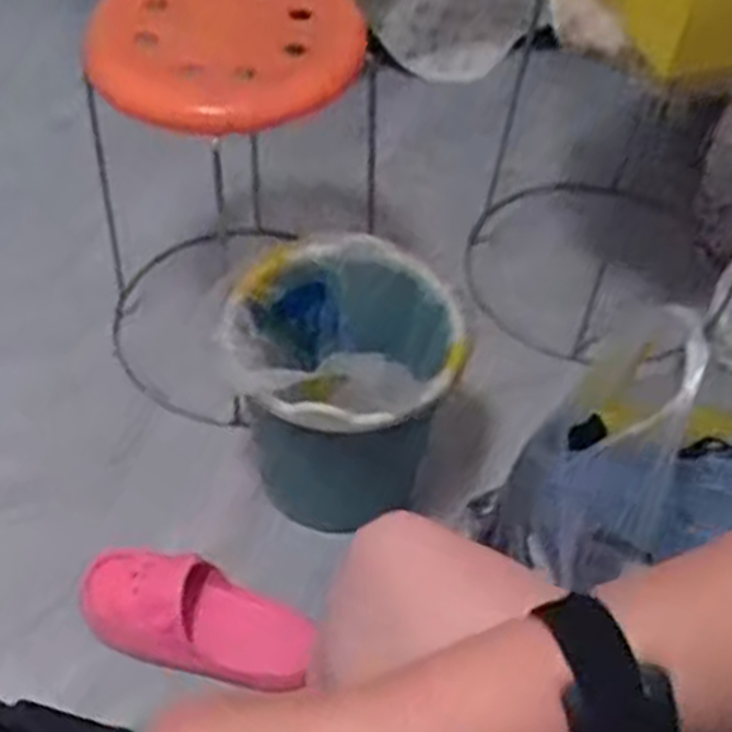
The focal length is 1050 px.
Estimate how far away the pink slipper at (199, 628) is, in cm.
111.3
